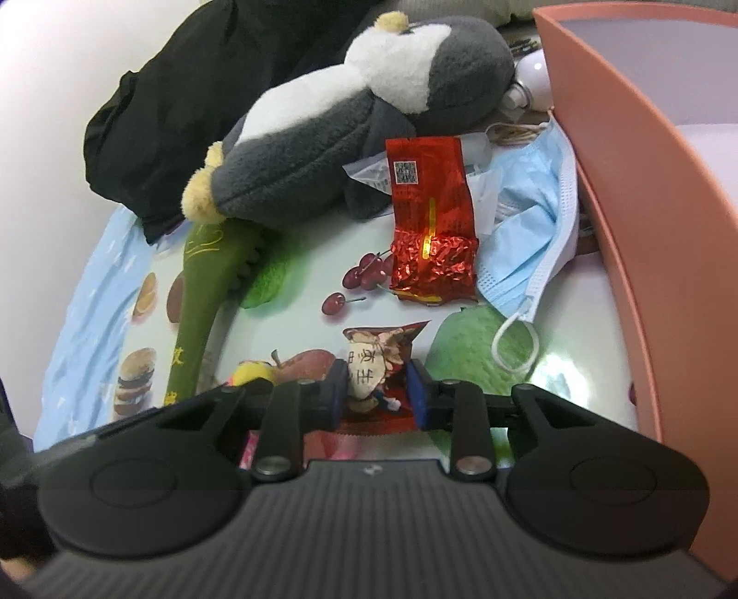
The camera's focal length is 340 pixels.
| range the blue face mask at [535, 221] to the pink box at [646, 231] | 8cm |
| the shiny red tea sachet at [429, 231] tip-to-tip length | 10cm |
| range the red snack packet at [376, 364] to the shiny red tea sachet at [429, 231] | 10cm |
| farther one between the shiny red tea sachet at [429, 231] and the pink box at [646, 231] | The shiny red tea sachet |
